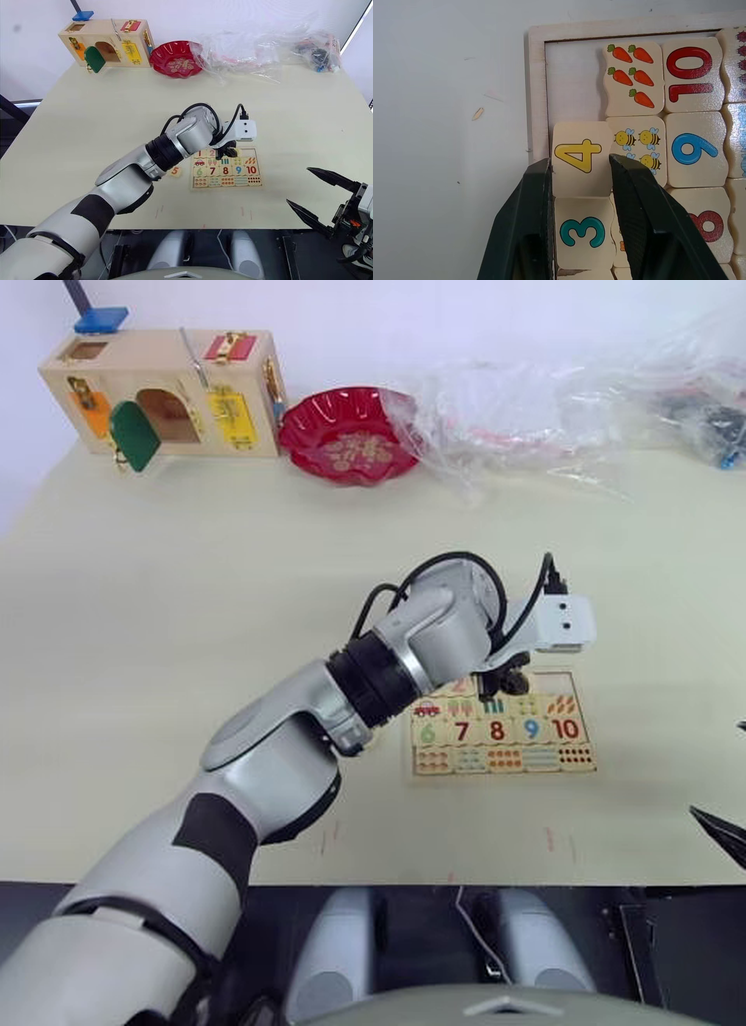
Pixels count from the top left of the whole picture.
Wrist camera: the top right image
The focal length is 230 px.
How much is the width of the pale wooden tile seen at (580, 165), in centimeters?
2.5 centimeters
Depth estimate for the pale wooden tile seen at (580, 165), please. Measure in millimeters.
100 millimeters
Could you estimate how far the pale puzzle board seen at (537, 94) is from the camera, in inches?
4.6 inches
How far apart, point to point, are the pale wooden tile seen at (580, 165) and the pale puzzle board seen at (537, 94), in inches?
1.7 inches
